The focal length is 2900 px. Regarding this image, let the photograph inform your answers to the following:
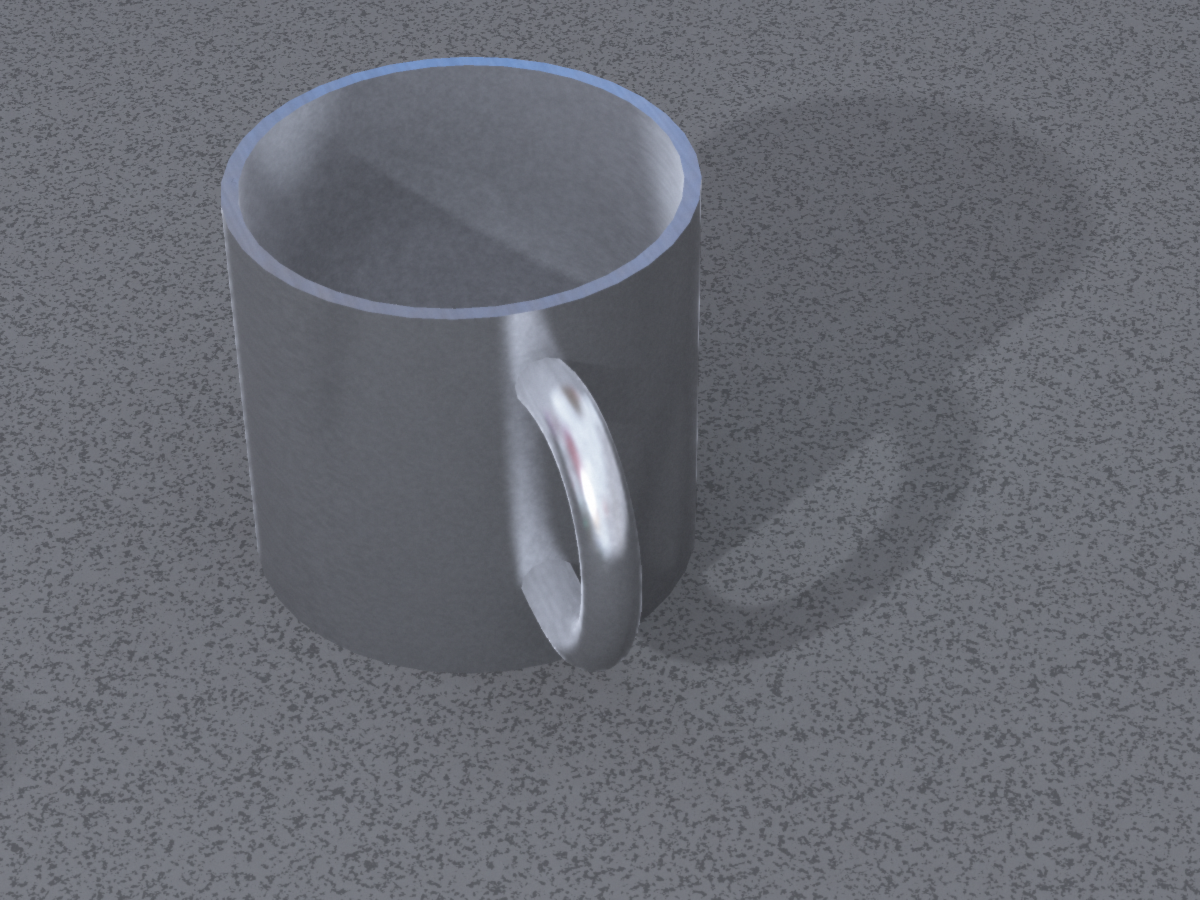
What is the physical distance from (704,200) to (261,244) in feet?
0.474

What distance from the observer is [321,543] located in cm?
51.4

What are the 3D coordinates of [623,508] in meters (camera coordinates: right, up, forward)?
(0.004, -0.009, 0.464)

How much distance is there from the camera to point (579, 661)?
48.6cm

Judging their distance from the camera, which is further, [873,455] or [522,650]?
[873,455]

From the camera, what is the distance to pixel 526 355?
0.480 metres

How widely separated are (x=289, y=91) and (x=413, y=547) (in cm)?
20.7

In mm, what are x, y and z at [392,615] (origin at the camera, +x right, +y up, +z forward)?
(-37, -29, 516)

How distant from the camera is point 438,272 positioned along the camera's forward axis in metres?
0.564

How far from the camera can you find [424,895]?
47.9 cm

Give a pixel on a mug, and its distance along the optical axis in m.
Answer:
(469,403), 0.484 m

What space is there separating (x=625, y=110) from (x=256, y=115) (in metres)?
0.168

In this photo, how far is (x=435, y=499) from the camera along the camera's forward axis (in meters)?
0.497

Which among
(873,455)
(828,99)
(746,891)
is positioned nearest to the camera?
(746,891)

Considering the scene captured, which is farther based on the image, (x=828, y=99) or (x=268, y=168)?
(x=828, y=99)

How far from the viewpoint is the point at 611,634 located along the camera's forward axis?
47.3 cm

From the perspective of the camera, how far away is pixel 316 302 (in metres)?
0.479

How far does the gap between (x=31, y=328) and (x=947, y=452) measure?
0.192 meters
